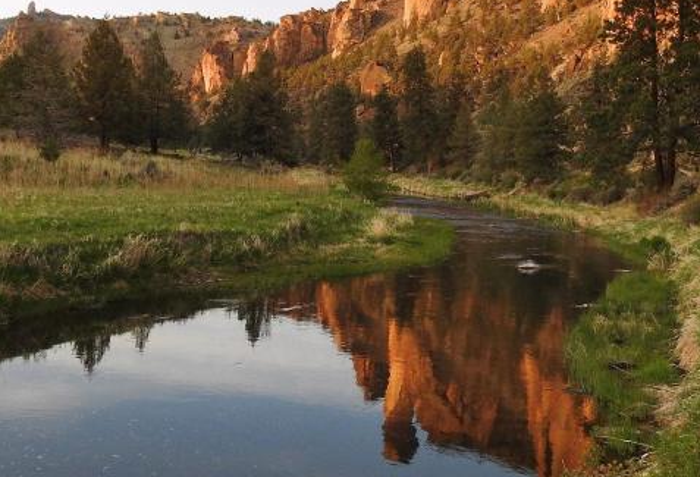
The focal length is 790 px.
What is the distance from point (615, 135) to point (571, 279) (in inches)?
887

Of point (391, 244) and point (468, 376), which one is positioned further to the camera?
point (391, 244)

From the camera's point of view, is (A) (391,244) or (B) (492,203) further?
(B) (492,203)

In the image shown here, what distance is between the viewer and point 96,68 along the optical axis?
59.9 metres

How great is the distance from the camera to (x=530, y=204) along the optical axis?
172 feet

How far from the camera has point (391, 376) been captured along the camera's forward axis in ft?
50.2

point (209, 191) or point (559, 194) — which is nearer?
point (209, 191)

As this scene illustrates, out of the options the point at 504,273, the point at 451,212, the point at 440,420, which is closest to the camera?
the point at 440,420

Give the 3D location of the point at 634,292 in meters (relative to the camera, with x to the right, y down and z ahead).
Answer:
(7.36, 1.39, 20.01)

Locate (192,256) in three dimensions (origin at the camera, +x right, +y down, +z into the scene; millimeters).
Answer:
(-4606, 457, 24242)

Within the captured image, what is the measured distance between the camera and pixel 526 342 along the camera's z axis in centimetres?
1722

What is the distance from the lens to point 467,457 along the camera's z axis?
37.8 ft

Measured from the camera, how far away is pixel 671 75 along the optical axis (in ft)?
125

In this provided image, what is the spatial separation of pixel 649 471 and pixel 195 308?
14.7 meters

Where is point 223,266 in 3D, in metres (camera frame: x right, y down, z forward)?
(-3.78, 0.78, 24.77)

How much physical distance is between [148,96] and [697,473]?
6887 centimetres

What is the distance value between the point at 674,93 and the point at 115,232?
29.2 metres

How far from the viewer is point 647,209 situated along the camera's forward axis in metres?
39.1

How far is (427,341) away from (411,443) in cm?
563

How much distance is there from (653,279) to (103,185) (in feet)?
78.4

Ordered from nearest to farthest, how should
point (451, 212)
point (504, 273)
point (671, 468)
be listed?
point (671, 468) → point (504, 273) → point (451, 212)

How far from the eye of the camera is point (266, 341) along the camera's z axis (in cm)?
1804

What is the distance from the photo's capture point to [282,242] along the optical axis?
2777 centimetres
